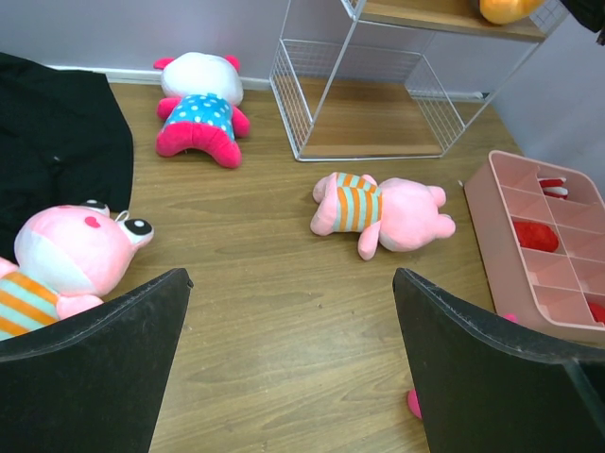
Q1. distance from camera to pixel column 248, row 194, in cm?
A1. 53.7 centimetres.

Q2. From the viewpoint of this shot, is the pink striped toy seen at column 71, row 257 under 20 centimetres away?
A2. No.

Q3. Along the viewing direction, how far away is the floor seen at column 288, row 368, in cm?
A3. 43.3 centimetres.

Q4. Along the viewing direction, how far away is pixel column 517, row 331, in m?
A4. 0.083 metres.

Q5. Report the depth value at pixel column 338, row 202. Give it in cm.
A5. 49.3 centimetres.

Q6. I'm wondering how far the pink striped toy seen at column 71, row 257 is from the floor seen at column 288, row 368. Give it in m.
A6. 0.258 metres.

